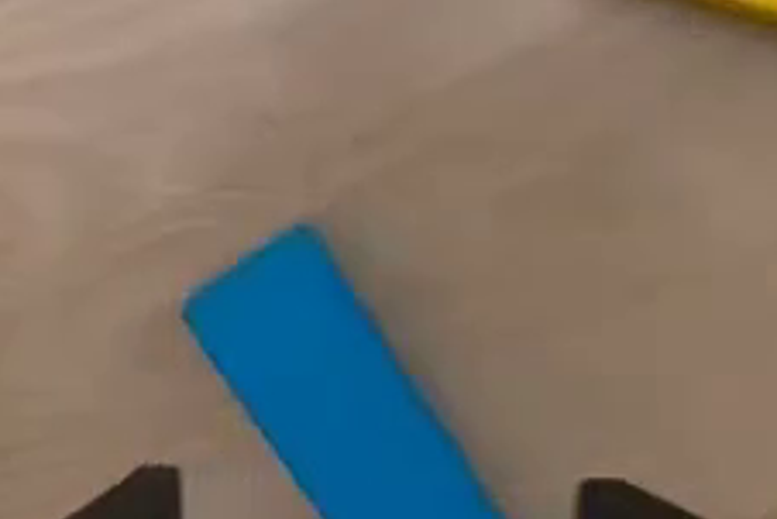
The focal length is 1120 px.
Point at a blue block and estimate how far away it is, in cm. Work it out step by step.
Location: (355, 434)
Endpoints: (299, 493), (431, 405)
Size in pixels = √((431 − 299)² + (493 − 405)²) = 159 px
True size ≈ 2.6 cm
Depth = focal length × true size ÷ size in pixels = 1120 × 2.6 ÷ 159 = 18.3 cm
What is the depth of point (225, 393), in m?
0.196
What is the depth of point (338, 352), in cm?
17.9
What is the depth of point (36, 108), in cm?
18.5
